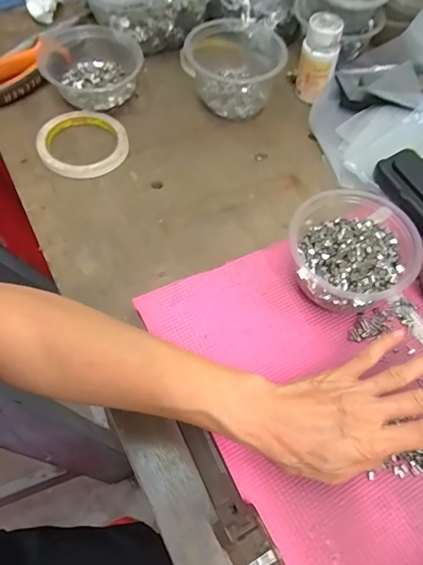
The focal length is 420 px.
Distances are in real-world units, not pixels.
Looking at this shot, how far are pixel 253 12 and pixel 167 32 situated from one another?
0.119 metres

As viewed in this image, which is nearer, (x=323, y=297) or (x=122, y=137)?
(x=323, y=297)

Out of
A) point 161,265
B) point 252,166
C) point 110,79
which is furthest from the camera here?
point 110,79

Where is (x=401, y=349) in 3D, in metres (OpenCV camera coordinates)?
(0.177, 0.063, 0.369)

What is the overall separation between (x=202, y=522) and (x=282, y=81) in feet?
1.730

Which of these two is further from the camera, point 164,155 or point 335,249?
point 164,155

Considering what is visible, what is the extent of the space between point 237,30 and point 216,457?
565mm

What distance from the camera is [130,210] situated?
0.471 metres

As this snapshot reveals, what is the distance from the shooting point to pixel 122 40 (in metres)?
0.598

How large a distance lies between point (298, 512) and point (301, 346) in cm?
14.3

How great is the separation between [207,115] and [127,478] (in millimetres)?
798

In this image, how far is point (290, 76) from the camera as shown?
1.927 feet

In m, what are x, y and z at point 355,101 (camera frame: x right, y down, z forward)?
(0.187, -0.225, 0.566)

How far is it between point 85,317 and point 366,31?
1.705ft

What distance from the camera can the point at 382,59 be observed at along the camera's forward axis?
1.909 feet

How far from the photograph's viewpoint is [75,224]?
46.6 centimetres

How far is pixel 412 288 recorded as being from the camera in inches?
15.88

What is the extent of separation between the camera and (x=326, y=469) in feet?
0.898

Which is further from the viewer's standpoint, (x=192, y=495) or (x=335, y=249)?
(x=335, y=249)

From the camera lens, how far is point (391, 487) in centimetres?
30.1

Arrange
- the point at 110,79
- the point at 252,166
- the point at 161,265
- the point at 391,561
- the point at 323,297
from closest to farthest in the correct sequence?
1. the point at 391,561
2. the point at 323,297
3. the point at 161,265
4. the point at 252,166
5. the point at 110,79

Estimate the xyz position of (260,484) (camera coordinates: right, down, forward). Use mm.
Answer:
(38, 160, 304)

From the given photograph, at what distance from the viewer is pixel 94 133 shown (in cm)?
53.4
